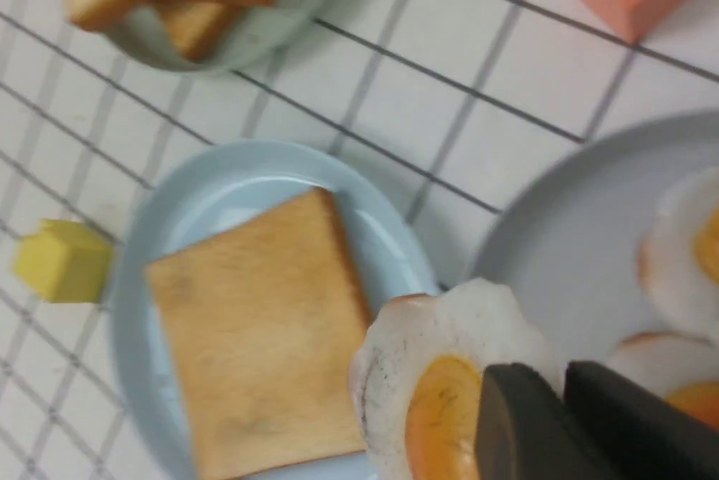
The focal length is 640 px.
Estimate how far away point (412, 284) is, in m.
0.270
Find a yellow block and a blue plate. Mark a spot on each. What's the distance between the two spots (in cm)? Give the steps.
Yellow block: at (62, 264), depth ≈ 35.0 cm
Blue plate: at (242, 177), depth ≈ 31.2 cm
Gap across the image ≈ 10.9 cm
Depth gap = 35.0 - 31.2 = 3.8 cm
Straight-line distance = √(gap across the image² + depth gap²) = √(10.9² + 3.8²) = 11.5 cm
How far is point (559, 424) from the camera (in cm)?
9.1
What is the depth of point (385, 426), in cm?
16.5
